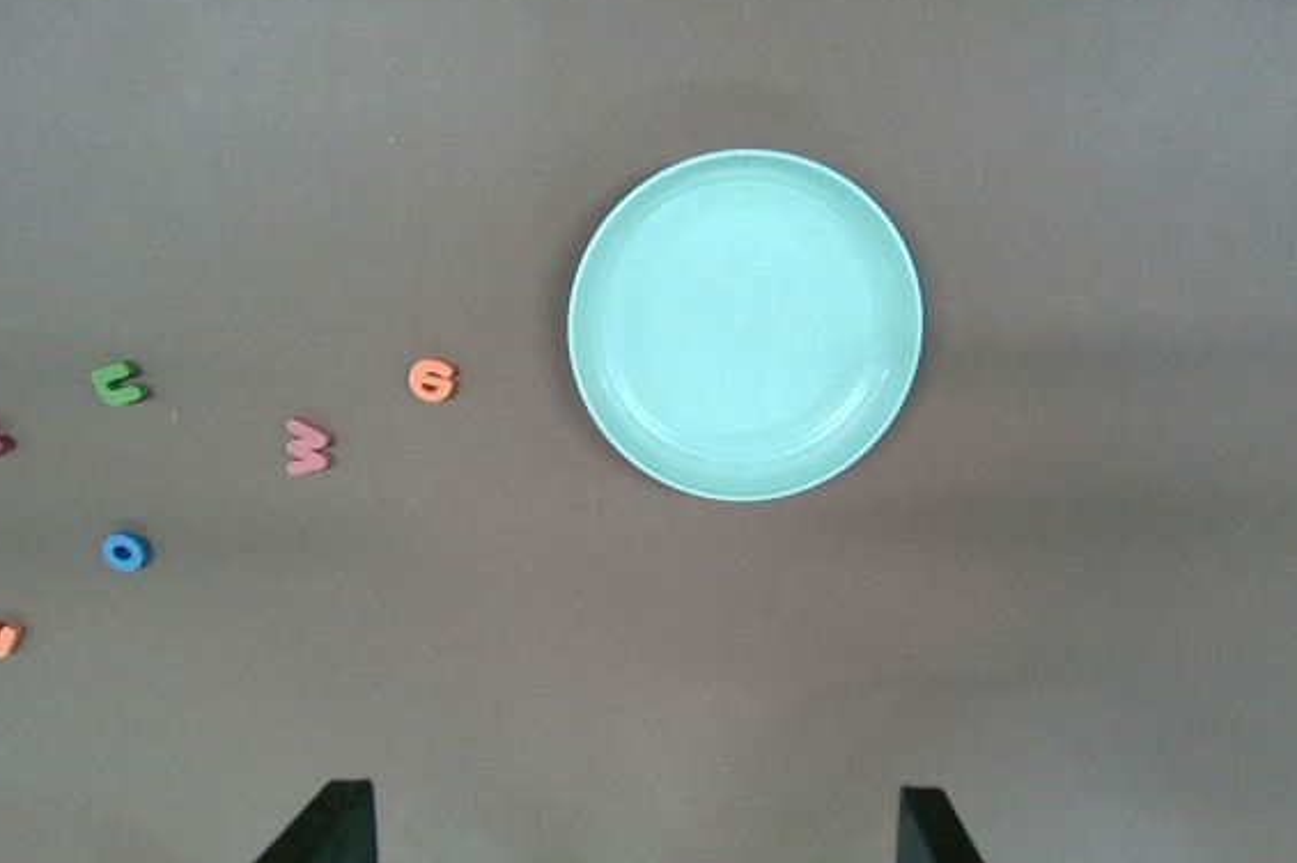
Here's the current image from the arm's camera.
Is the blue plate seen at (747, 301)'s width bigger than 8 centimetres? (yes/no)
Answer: Yes.
